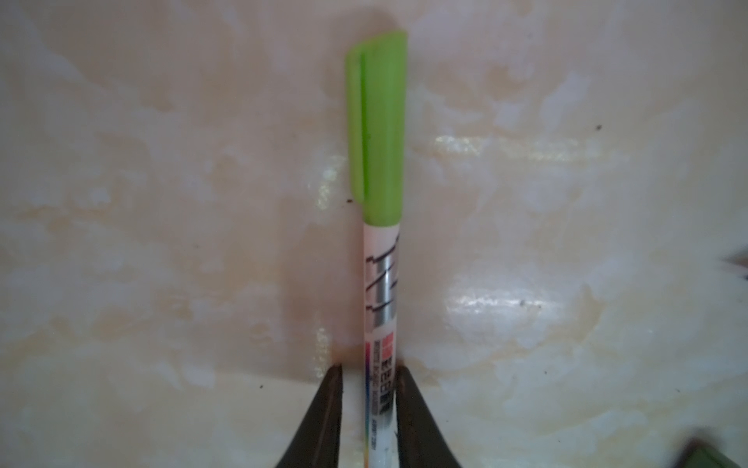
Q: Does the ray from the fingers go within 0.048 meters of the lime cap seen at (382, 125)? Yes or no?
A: no
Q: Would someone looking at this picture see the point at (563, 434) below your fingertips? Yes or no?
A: yes
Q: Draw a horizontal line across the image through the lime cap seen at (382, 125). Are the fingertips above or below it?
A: below
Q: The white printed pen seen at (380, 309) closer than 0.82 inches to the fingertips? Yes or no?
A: no
